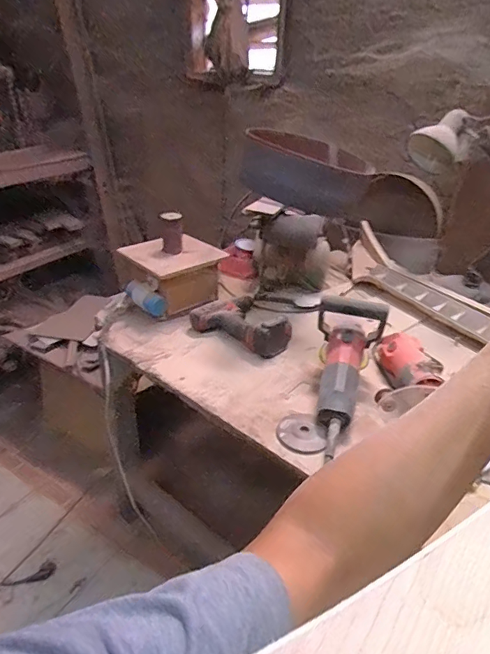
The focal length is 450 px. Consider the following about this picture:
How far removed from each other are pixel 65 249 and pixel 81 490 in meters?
1.10

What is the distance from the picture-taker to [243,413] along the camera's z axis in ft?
2.56

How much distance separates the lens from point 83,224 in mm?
2046

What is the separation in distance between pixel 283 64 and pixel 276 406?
3.720 feet

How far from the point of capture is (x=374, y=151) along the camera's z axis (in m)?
1.32

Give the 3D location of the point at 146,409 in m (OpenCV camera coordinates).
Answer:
(-0.328, 0.273, 1.488)

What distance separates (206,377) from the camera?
86.7 cm

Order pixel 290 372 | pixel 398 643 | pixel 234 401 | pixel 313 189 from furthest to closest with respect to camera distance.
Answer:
pixel 313 189
pixel 290 372
pixel 234 401
pixel 398 643

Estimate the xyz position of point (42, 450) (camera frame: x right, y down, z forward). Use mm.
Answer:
(-732, 446, 1623)

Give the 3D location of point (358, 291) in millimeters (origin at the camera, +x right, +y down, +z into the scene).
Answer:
(302, -94, 1191)

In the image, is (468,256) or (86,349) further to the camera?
(86,349)

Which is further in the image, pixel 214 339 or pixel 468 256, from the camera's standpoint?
pixel 468 256

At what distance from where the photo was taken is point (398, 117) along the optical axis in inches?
51.48

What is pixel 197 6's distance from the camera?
155.4 centimetres

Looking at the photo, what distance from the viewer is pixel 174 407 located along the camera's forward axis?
1.53 metres

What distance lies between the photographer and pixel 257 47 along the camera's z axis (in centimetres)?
140.4

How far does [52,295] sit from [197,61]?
1.23 m

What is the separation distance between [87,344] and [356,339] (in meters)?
1.03

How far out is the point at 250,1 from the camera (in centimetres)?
140.2

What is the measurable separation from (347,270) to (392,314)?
0.895 ft

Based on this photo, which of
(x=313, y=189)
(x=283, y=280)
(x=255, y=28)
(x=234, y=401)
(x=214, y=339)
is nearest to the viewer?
(x=234, y=401)

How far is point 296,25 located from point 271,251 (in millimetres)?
744

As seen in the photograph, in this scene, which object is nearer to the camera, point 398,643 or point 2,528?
point 398,643
